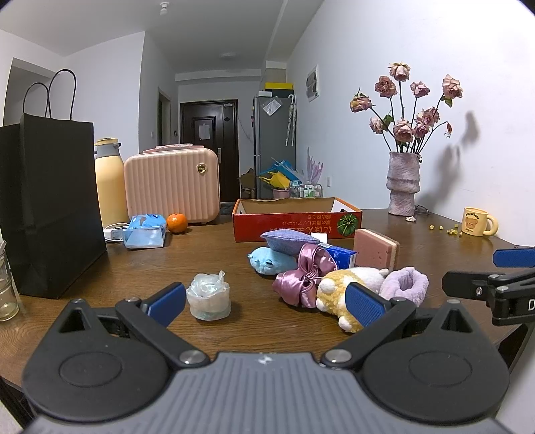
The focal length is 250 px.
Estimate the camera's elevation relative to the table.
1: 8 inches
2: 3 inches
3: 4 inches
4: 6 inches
1

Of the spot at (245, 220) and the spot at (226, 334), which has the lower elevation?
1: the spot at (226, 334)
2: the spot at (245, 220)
1

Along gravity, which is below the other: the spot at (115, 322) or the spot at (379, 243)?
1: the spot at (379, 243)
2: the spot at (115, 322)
1

